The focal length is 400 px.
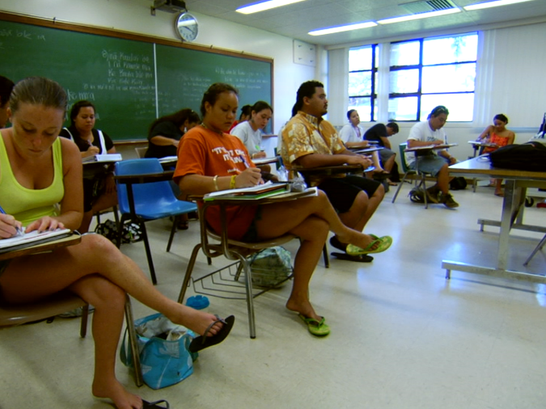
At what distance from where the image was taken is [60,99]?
124 centimetres

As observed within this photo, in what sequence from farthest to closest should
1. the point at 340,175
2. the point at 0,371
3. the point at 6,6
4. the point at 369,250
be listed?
the point at 6,6, the point at 340,175, the point at 369,250, the point at 0,371

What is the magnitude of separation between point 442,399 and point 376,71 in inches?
294

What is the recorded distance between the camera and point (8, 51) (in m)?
3.59

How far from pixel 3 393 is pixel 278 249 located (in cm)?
160

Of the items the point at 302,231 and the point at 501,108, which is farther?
the point at 501,108

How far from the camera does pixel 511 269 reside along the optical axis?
2807mm

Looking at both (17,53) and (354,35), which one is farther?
(354,35)

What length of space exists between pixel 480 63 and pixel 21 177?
756 cm

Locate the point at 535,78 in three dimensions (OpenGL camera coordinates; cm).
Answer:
(408, 197, -664)

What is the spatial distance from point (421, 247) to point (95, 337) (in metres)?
2.74

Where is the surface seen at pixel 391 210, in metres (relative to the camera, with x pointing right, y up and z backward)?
(1.40, -0.07, -4.88)

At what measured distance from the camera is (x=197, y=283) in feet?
8.35

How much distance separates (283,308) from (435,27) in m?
6.75

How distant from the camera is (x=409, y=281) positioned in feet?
8.56

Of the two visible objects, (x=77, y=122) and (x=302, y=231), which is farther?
(x=77, y=122)

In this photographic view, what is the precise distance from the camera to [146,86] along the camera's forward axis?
4.85 metres

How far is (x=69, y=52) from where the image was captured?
13.4 ft

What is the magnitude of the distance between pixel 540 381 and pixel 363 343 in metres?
0.65

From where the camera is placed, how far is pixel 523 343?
1877 mm

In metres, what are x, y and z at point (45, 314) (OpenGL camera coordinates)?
(-0.68, -0.33, -1.14)

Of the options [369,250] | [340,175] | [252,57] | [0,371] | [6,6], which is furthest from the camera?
[252,57]

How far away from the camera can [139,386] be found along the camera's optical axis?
149 cm
